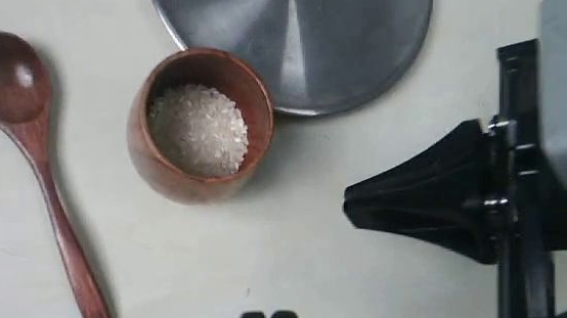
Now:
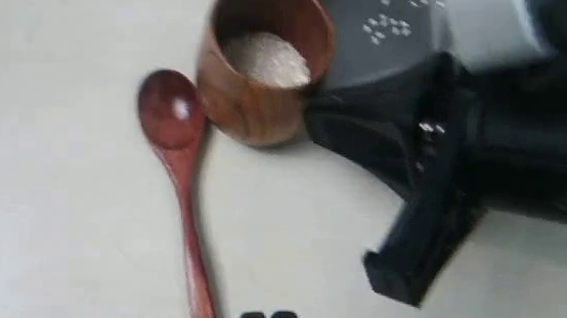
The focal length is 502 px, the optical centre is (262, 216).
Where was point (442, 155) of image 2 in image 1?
moved
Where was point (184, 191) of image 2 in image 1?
[41, 165]
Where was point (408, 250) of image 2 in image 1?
moved
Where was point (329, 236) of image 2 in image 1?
hidden
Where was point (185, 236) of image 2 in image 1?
[52, 213]
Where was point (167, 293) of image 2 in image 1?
[44, 274]
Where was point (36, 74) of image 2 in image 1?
out of view
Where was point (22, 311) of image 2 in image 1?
out of view
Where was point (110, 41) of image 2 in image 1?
out of view
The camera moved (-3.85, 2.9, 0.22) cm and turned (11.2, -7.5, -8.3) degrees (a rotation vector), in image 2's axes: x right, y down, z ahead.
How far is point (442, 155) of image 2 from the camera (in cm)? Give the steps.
Match in image 1: it moved, so can't triangulate
Depth by eye ≈ 19.9 cm
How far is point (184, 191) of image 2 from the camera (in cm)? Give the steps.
Match in image 1: (41, 165)
Lens distortion: small
With the camera's turn undone = (41, 165) rotated by (-11.2, 7.5, 8.3) degrees = (119, 238)
Parallax in x = 119 - 184 = -65 px
Pixels from centre = 119 - 262 = -143 px
Depth = (focal length · move right - pixels from centre · move ahead) / parallax = (502 · (-3.85) - (-143) · 0.22) / (-65) = (-1932.7 - (-31.46)) / (-65) = -1901.24 / (-65) = 29.2 cm
